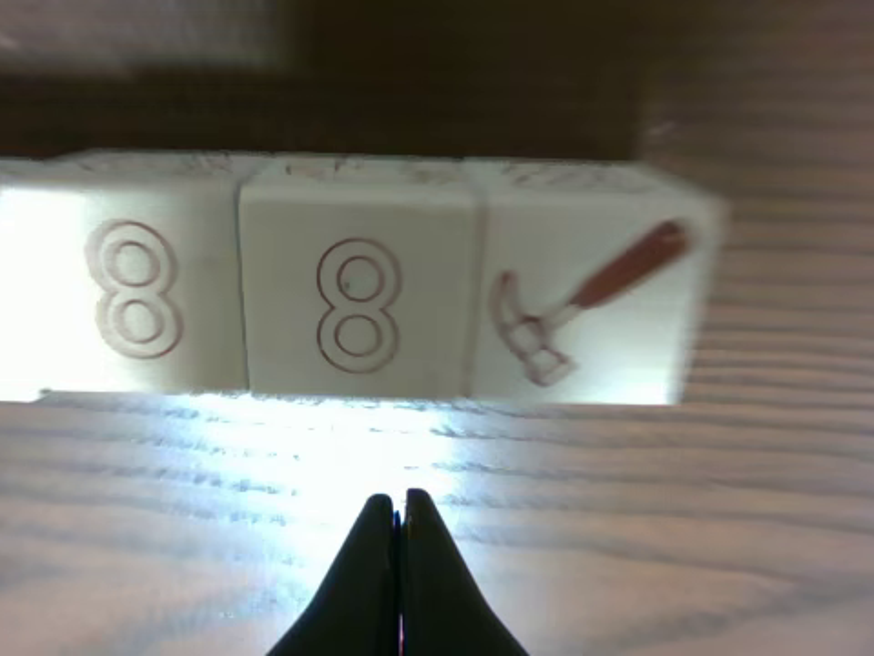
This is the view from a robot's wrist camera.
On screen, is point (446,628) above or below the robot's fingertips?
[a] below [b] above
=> [a] below
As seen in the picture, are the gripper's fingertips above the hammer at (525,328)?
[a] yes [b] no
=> [b] no
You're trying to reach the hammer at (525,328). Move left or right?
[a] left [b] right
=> [b] right
